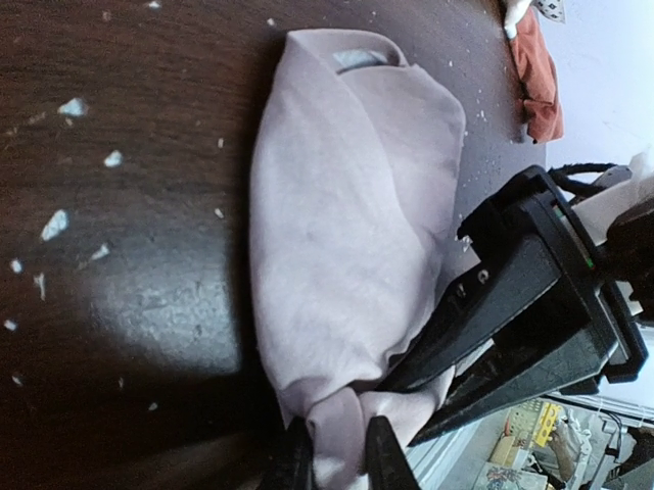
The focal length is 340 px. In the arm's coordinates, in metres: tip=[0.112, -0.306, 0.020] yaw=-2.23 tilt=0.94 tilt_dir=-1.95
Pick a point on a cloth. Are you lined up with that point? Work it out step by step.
Cloth: at (360, 142)
Spot straight below the gripper: (305, 412)
Offset right in the picture ≈ 0.015 m
Offset up in the picture ≈ 0.082 m
Picture right, in the arm's axes = (cos(yaw), sin(yaw)) = (cos(-2.23), sin(-2.23)) = (-0.612, -0.790)
Picture up, in the arm's axes = (-sin(yaw), cos(yaw)) = (0.790, -0.612)
Move = offset right * picture right + offset up * picture up = 0.015 * (-0.612, -0.790) + 0.082 * (0.790, -0.612) = (0.056, -0.062) m
New position = tip + move = (0.112, -0.306) + (0.056, -0.062) = (0.168, -0.368) m
Distance to move = sqrt(0.056^2 + (-0.062)^2) = 0.084 m
Lined up (within 0.02 m)? 0.084 >= 0.02, so no
